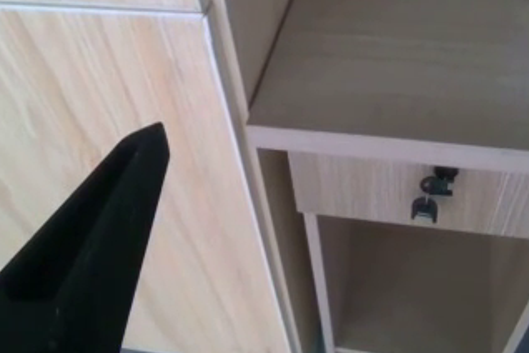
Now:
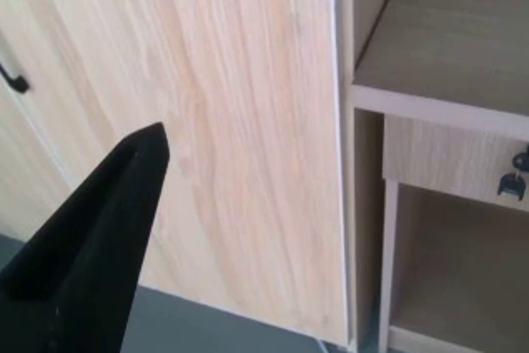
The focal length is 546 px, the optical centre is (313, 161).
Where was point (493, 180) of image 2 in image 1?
[406, 204]
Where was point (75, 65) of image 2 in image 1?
out of view
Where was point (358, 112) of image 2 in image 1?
[261, 151]
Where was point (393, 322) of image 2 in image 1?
[338, 344]
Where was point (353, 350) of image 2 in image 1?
out of view
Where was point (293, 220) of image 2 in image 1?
[215, 262]
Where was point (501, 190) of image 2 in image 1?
[415, 214]
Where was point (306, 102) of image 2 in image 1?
[204, 146]
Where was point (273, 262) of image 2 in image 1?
[204, 303]
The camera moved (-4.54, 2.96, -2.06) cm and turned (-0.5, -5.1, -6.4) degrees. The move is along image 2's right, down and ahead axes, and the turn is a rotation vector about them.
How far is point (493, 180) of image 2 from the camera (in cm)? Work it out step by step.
Same point in image 1: (406, 204)
Lens distortion: small
With the camera's turn undone = (406, 204) rotated by (0.5, 5.1, 6.4) degrees = (451, 213)
Shift in x = 451 − 493 = -42 px
Pixels from centre = 451 − 313 = 138 px
Depth = (focal length × move right − pixels from centre × move ahead) ÷ shift = (546 × (-4.54) − 138 × (-2.06)) ÷ (-42) = (-2478.84 − (-284.28)) ÷ (-42) = -2194.56 ÷ (-42) = 52.3 cm
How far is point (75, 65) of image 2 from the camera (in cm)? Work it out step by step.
Same point in image 1: out of view, so can't triangulate
Estimated depth ≈ 58.4 cm
